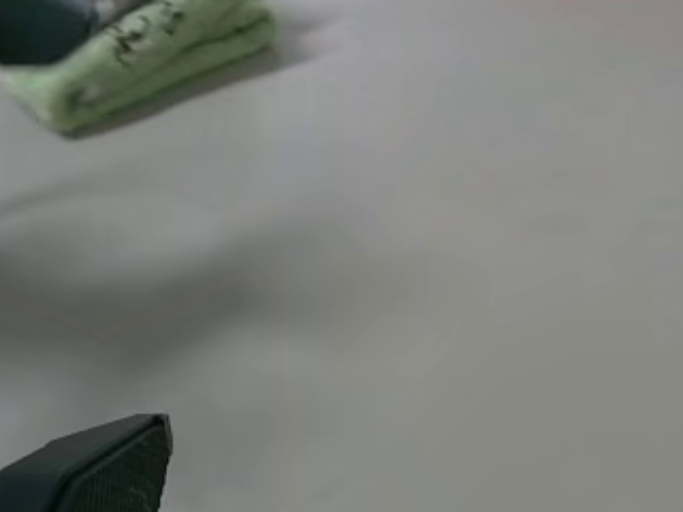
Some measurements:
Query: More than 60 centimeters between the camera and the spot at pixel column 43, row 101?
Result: No
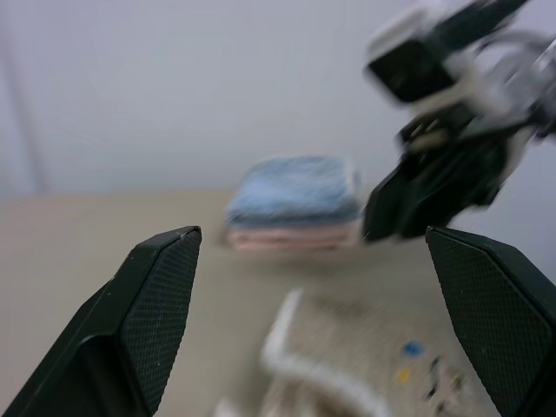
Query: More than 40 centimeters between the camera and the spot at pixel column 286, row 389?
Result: No
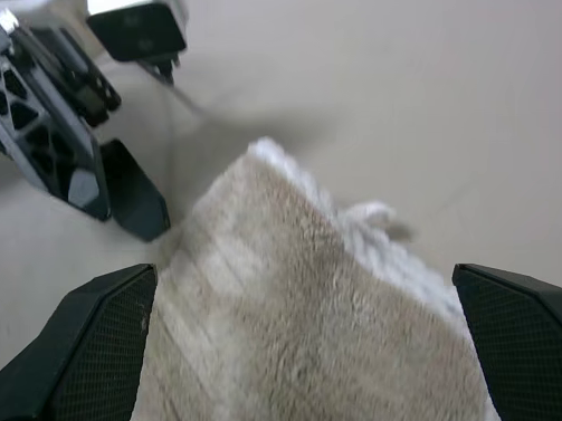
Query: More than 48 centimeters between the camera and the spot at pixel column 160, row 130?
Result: No
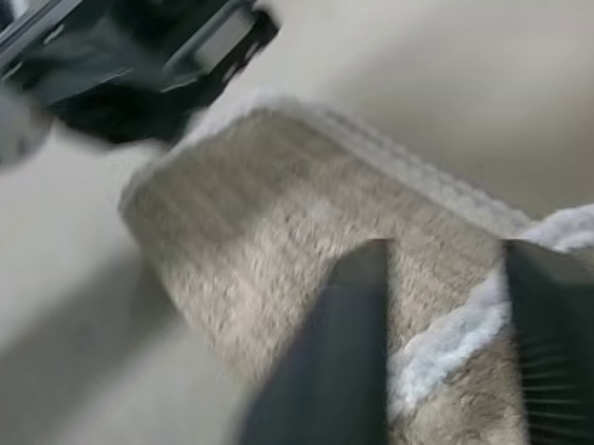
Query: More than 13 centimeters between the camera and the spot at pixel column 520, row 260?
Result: No
